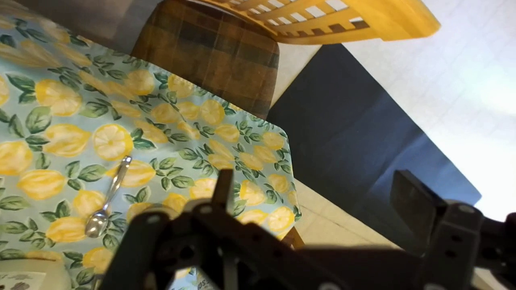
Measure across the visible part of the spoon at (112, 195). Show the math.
Physical size ≈ 17.5 cm
Endpoints: (89, 237), (128, 169)
Apparent size = √((128 - 89)² + (237 - 169)²) = 78 px
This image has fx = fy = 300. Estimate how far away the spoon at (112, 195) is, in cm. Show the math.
Distance from the camera = focal length · physical size / apparent size = 300 · 17.5 / 78 = 67.3 cm
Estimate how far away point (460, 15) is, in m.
1.59
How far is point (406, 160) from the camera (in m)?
1.90
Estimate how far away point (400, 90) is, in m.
1.66
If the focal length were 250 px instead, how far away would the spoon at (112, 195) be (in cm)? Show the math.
Distance from the camera = focal length · physical size / apparent size = 250 · 17.5 / 78 = 56.1 cm
